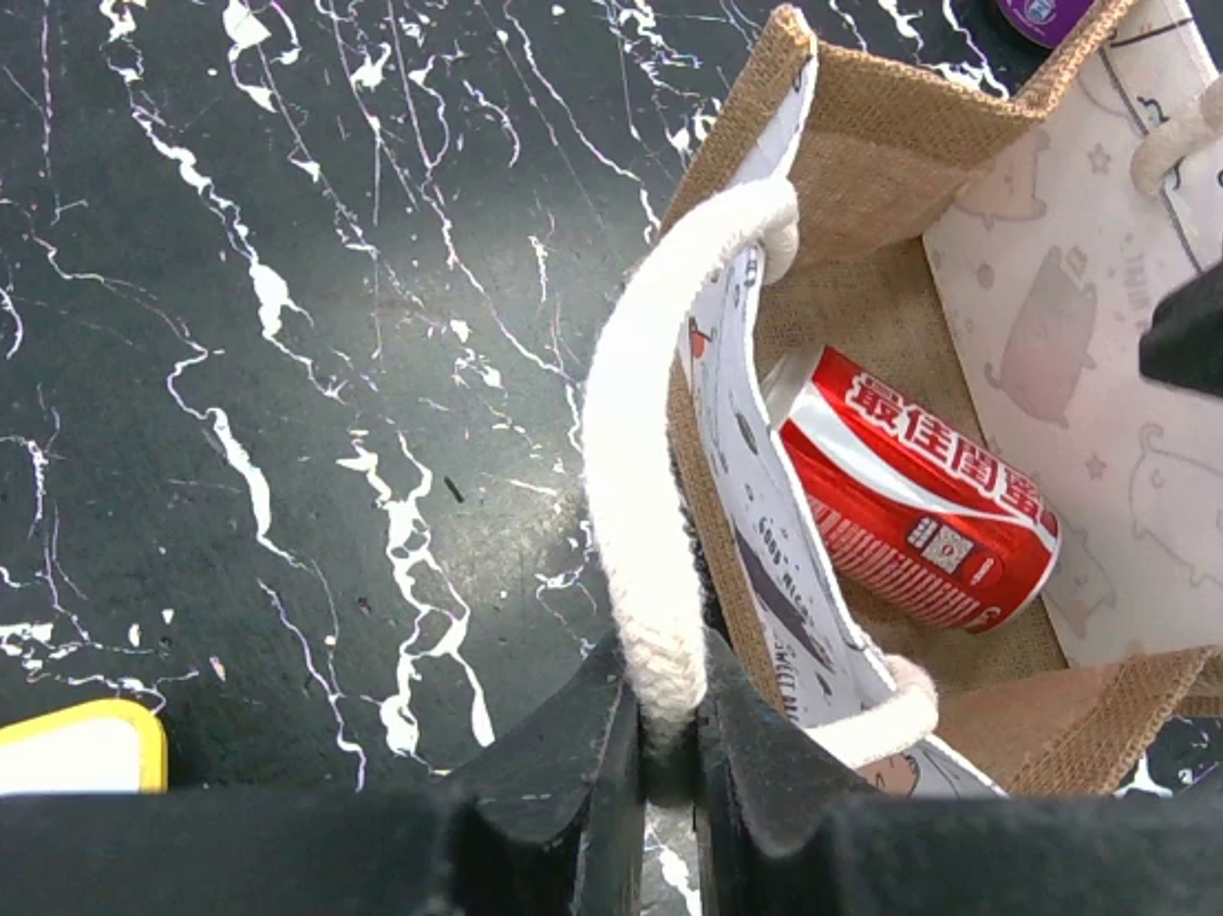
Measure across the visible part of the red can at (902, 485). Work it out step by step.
Real size ~ 6.1 cm
Edge pixels: (846, 572), (944, 422)
Size in pixels = sqrt((944 - 846)**2 + (572 - 422)**2) = 179 px
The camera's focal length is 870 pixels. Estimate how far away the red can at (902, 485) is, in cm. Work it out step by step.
Depth = focal length * real size / size in pixels = 870 * 6.1 / 179 = 29.6 cm
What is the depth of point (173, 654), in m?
0.288
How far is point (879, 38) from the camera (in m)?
0.386
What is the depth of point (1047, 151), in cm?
27.2
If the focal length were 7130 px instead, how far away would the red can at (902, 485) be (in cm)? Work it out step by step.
Depth = focal length * real size / size in pixels = 7130 * 6.1 / 179 = 243.0 cm
